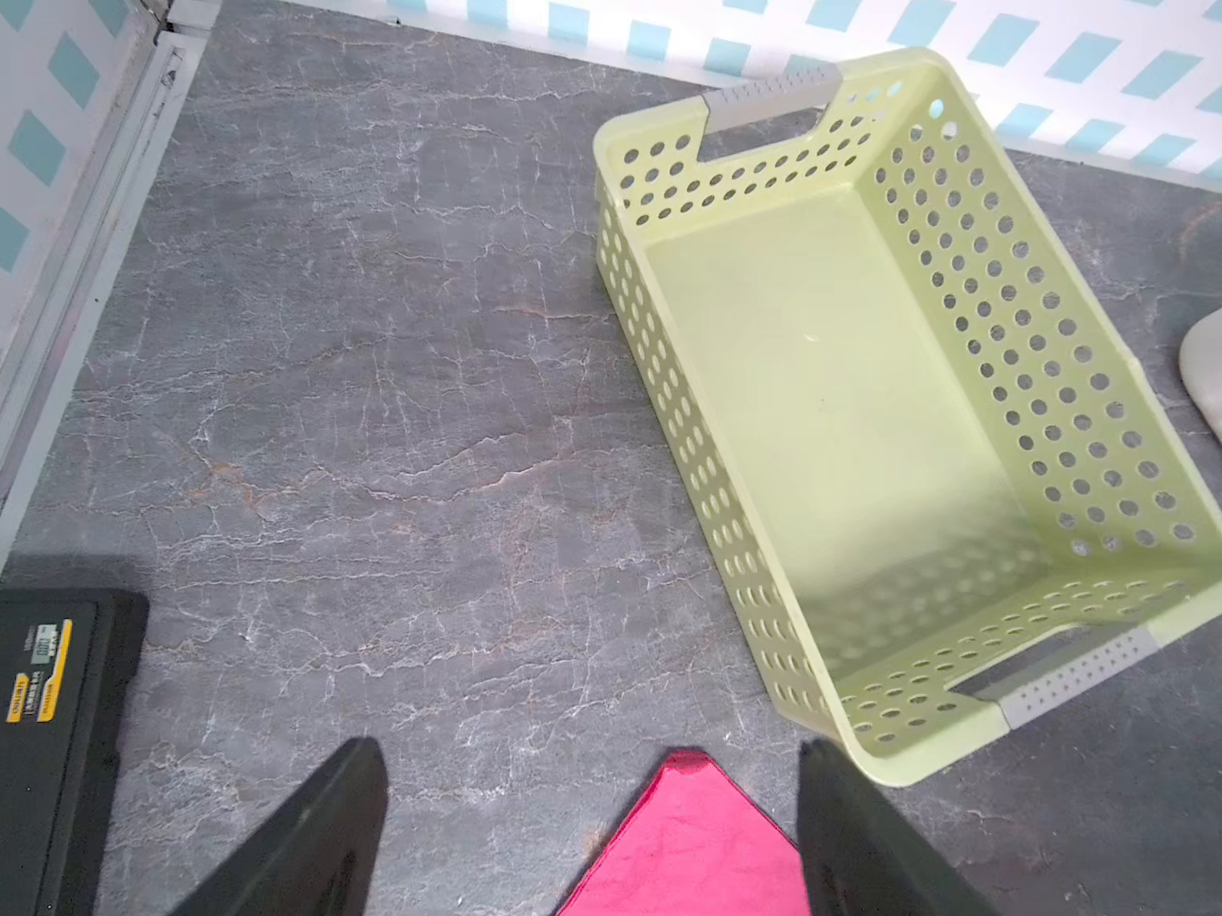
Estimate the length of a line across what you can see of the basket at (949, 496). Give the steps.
Real size ≈ 29.7 cm
Edges: (708, 93), (1053, 706)
Apparent size = √((1053 − 708)² + (706 − 93)²) = 703 px
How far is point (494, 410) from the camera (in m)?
0.307
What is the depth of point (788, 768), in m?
0.275
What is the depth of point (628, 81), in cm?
37.8
